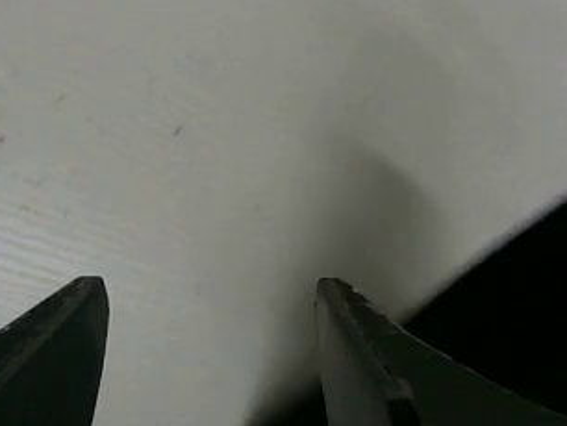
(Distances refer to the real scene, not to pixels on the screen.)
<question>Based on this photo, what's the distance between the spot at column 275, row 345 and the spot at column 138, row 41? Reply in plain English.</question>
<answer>Roughly 5.7 inches.</answer>
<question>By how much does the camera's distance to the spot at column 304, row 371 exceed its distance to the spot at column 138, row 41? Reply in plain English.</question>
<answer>Approximately 2.0 inches.</answer>
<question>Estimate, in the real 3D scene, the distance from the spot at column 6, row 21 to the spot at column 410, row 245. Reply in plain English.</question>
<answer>~10.1 inches</answer>
